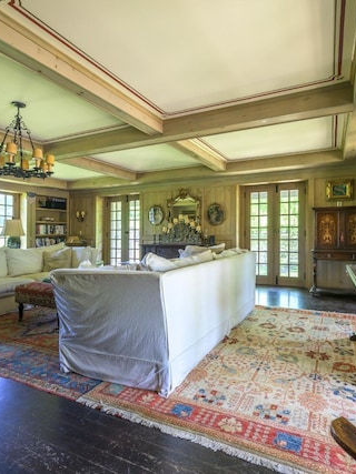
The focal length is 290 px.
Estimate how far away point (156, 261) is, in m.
2.30
